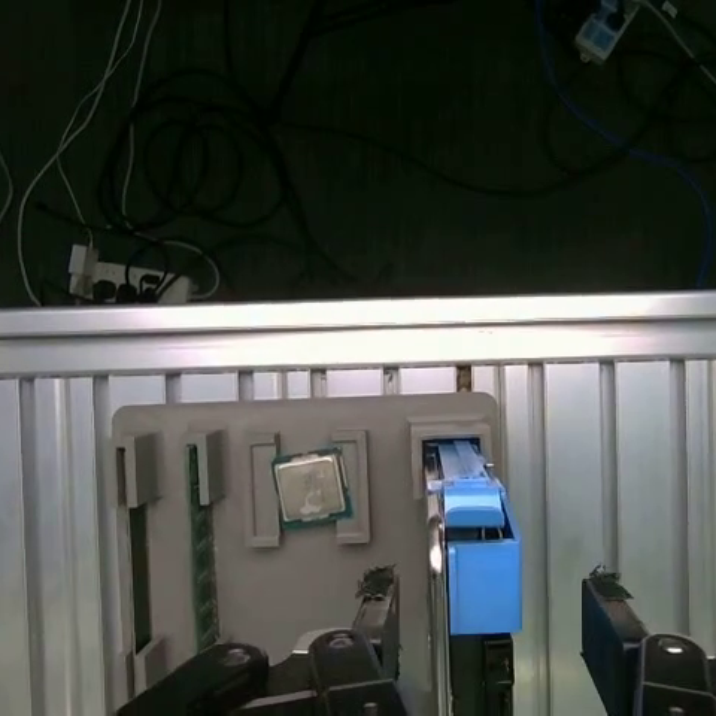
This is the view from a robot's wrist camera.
Edge to edge, the processor chip spans 3.7 cm.
Comparing the disk and the processor chip, the more distant object is the processor chip.
The scene depth at the grey holder tray is 31.0 cm.
As the crow flies, the grey holder tray at (172,425) to the processor chip at (308,487) is 8.0 cm.
